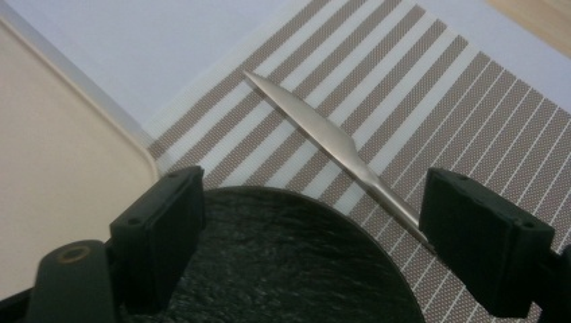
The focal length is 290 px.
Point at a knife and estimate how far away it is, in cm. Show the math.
Pixel: (327, 135)
Edges: (339, 162), (355, 145)
Size in pixels = √((355 - 339)² + (162 - 145)²) = 23 px
Actual size ≈ 1.8 cm
Distance = focal length × actual size / size in pixels = 290 × 1.8 / 23 = 22.7 cm
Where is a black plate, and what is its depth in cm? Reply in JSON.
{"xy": [288, 265], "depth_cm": 18.0}
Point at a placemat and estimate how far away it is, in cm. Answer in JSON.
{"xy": [432, 108], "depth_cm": 23.4}
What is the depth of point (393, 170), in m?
0.218
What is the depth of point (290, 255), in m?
0.181
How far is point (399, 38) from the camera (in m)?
0.250
